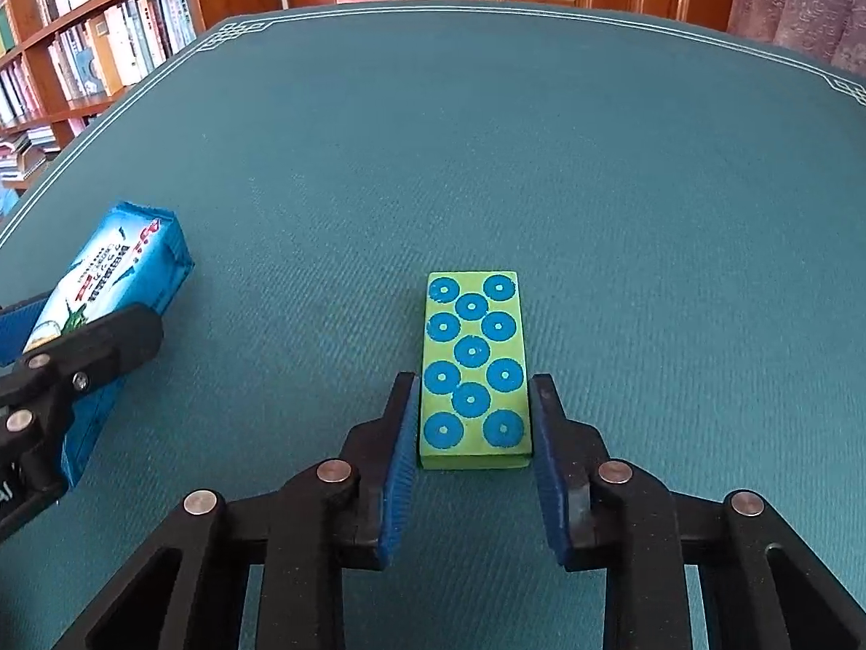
the green block at pixel <476, 414> measured width	0.028 meters
measured depth of the blue packet at pixel <136, 257>	0.115 meters
viewer distance to the blue cloth at pixel <763, 286>	0.151 meters
point-to-point distance the blue packet at pixel <136, 257>–the green block at pixel <476, 414>	0.117 meters
